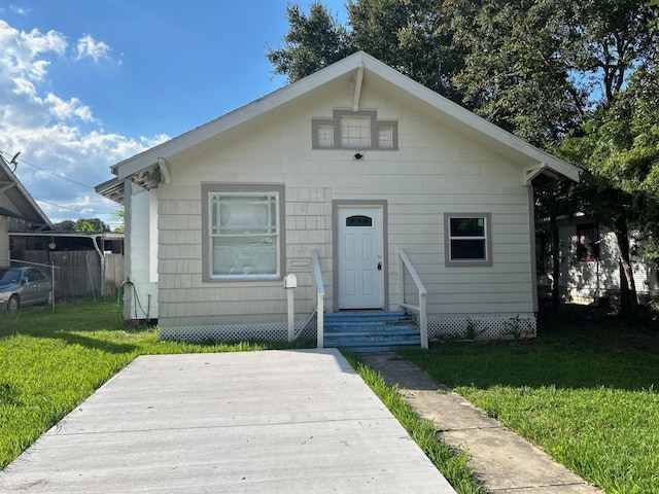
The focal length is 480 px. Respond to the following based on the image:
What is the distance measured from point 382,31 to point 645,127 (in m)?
11.7

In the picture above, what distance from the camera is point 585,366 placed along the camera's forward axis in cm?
679

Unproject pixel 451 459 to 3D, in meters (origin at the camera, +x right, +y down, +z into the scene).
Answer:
(0.90, 1.57, 3.54)

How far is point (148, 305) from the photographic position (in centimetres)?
1081

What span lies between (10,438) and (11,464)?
0.54 meters

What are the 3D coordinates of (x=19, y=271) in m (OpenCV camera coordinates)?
(-9.22, 0.72, 14.23)

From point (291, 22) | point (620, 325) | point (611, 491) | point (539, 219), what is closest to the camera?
point (611, 491)

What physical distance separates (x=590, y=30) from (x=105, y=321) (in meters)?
12.5

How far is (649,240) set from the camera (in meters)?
9.20

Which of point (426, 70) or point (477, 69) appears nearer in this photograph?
point (477, 69)

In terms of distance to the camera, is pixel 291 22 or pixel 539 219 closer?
pixel 539 219

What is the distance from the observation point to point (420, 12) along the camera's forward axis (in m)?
17.0

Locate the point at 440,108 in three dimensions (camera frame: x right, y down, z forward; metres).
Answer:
(2.00, -2.50, 8.63)

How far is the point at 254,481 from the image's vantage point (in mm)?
3262

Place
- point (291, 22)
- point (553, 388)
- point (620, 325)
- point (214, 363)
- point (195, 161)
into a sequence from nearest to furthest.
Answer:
point (553, 388), point (214, 363), point (195, 161), point (620, 325), point (291, 22)

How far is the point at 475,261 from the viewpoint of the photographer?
926 centimetres

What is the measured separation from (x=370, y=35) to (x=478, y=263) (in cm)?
1142

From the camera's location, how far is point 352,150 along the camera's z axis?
29.7 feet

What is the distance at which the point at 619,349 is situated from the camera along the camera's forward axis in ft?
27.5

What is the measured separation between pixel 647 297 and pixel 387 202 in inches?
350

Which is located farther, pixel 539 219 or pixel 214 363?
pixel 539 219

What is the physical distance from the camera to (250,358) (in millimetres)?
7090

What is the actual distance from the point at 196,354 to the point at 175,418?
9.95ft
